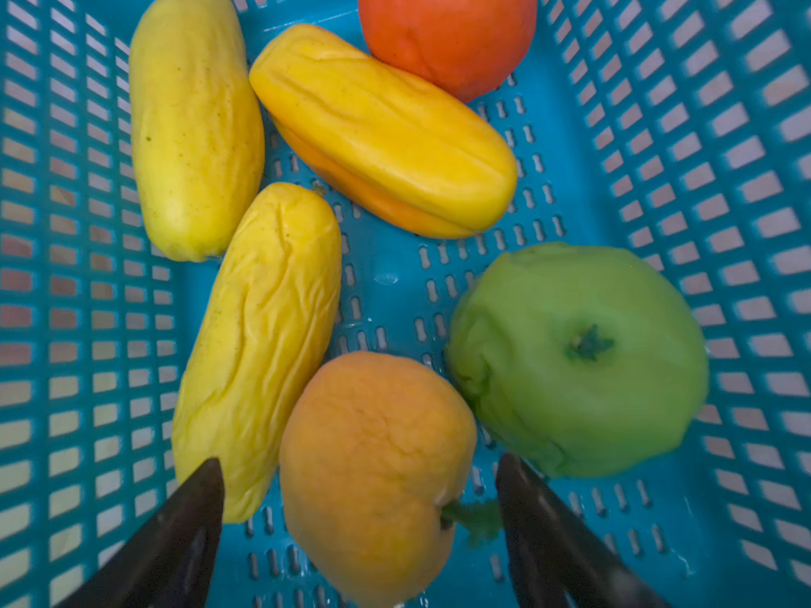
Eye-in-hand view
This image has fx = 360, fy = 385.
> Teleop here — fingers closer to the turquoise basket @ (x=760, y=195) or the peach-orange fruit @ (x=374, y=466)?
the peach-orange fruit
> Does the robot need to move its hand up or down, as its camera sees things, to point at the green fruit @ (x=577, y=353)?
It's up.
> Determine the axial distance between the fingertips and the green fruit @ (x=577, y=353).
Around 1.0 centimeters to go.
